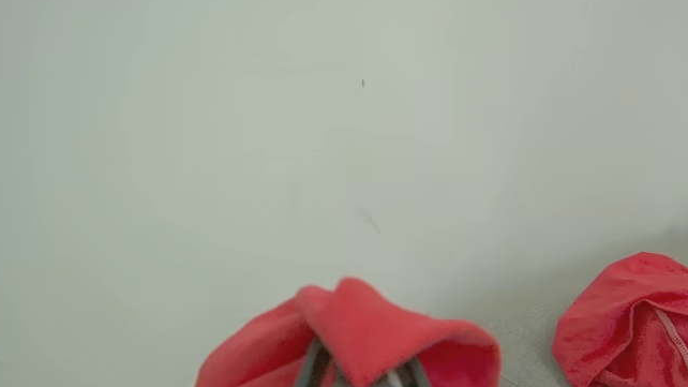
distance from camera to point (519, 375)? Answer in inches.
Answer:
21.0 in from the camera.
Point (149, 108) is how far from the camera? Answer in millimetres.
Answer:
Around 494 mm.
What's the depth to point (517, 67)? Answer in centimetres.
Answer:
Close to 75.2 cm.
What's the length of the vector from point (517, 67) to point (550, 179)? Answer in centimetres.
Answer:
I get 21.5 cm.
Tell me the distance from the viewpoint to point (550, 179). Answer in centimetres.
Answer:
86.9 cm from the camera.
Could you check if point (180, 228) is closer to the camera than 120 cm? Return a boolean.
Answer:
True
